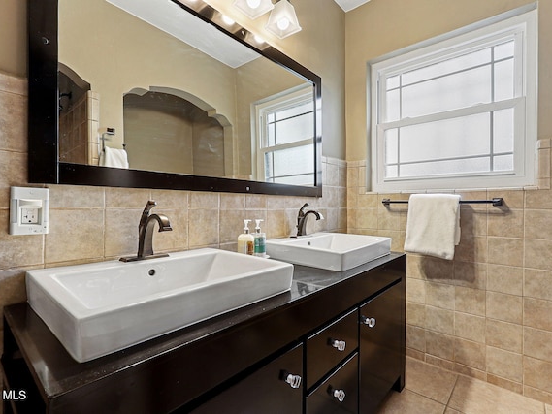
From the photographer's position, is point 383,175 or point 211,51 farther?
point 383,175

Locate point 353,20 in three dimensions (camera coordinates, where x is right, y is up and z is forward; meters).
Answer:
(0.57, 1.37, 2.18)

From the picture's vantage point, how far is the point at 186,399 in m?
0.56

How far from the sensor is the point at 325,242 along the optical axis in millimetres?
1735

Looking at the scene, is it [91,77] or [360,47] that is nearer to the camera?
[91,77]

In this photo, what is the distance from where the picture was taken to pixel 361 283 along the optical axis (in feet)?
3.70

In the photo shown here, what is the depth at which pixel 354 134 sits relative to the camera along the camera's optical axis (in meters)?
2.18

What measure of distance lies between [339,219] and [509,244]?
955 mm

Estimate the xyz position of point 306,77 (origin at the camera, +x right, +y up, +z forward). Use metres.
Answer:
(0.18, 0.79, 1.79)

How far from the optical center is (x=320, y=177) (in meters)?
1.87

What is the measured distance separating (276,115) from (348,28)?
3.77ft

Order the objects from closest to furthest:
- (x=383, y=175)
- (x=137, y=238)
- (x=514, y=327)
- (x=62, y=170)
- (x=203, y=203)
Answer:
1. (x=62, y=170)
2. (x=137, y=238)
3. (x=203, y=203)
4. (x=514, y=327)
5. (x=383, y=175)

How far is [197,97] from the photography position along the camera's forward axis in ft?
4.06

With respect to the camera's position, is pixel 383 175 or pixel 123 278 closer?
pixel 123 278

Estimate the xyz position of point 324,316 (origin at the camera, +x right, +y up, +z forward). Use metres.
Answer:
(0.15, -0.34, 0.92)

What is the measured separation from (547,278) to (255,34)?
1.92m

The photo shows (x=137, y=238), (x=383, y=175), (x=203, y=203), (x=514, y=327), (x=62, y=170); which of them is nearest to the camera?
(x=62, y=170)

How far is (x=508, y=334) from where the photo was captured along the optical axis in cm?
163

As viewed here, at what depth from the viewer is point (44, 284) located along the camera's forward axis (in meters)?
0.66

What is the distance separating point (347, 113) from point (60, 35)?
5.91 ft

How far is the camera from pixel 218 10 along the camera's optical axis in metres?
1.32

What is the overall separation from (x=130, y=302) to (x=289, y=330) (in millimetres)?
427

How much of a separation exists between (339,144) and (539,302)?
142 cm
